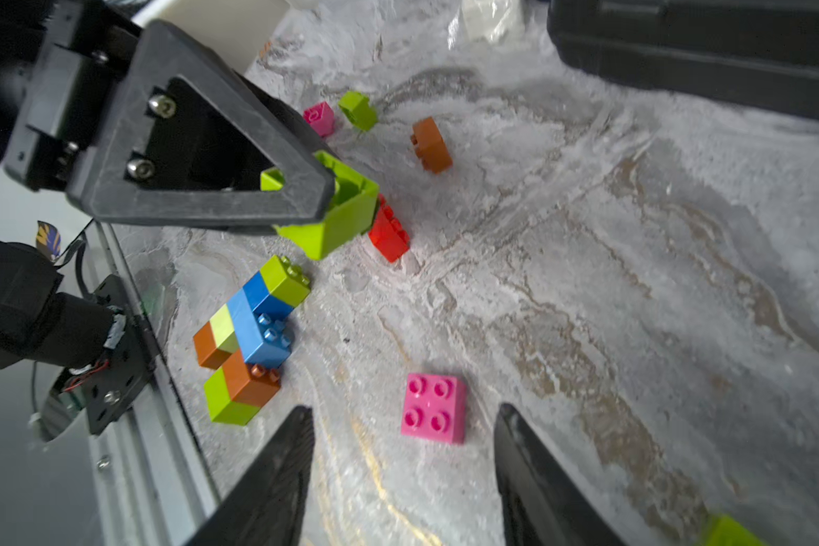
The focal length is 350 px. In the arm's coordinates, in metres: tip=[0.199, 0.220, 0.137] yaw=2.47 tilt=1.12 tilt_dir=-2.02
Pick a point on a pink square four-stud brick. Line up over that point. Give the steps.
Pink square four-stud brick: at (433, 408)
Spot straight below the gripper: (503, 460)
Offset right in the image ≈ -0.032 m
Offset up in the image ≈ 0.023 m
Image right, in the arm's axes = (cos(yaw), sin(yaw)) = (cos(2.47), sin(2.47)) = (-0.783, 0.622)
Image up, in the arm's axes = (-sin(yaw), cos(yaw)) = (-0.622, -0.783)
Move = offset right × image right + offset up × image up = -0.032 × (-0.783, 0.622) + 0.023 × (-0.622, -0.783) = (0.011, -0.038) m
Goal = tip + move = (0.199, 0.220) + (0.011, -0.038) = (0.210, 0.182) m
Length of the move = √(0.011² + (-0.038)²) = 0.040 m
Lined up before moving (within 0.02 m)? 0.040 ≥ 0.02, so no
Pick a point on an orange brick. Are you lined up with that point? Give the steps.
Orange brick: at (431, 146)
Spot straight below the gripper: (503, 460)
Offset right in the image ≈ -0.022 m
Offset up in the image ≈ 0.203 m
Image right, in the arm's axes = (cos(yaw), sin(yaw)) = (cos(2.47), sin(2.47)) = (-0.783, 0.622)
Image up, in the arm's axes = (-sin(yaw), cos(yaw)) = (-0.622, -0.783)
Move = offset right × image right + offset up × image up = -0.022 × (-0.783, 0.622) + 0.203 × (-0.622, -0.783) = (-0.109, -0.173) m
Goal = tip + move = (0.199, 0.220) + (-0.109, -0.173) = (0.090, 0.047) m
Length of the move = √((-0.109)² + (-0.173)²) = 0.204 m
Lined up (within 0.02 m)? 0.204 ≥ 0.02, so no
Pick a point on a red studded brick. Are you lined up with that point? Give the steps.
Red studded brick: at (387, 234)
Spot straight below the gripper: (503, 460)
Offset right in the image ≈ -0.061 m
Offset up in the image ≈ 0.134 m
Image right, in the arm's axes = (cos(yaw), sin(yaw)) = (cos(2.47), sin(2.47)) = (-0.783, 0.622)
Image up, in the arm's axes = (-sin(yaw), cos(yaw)) = (-0.622, -0.783)
Move = offset right × image right + offset up × image up = -0.061 × (-0.783, 0.622) + 0.134 × (-0.622, -0.783) = (-0.036, -0.143) m
Goal = tip + move = (0.199, 0.220) + (-0.036, -0.143) = (0.163, 0.077) m
Length of the move = √((-0.036)² + (-0.143)²) = 0.147 m
Lined up (within 0.02 m)? 0.147 ≥ 0.02, so no
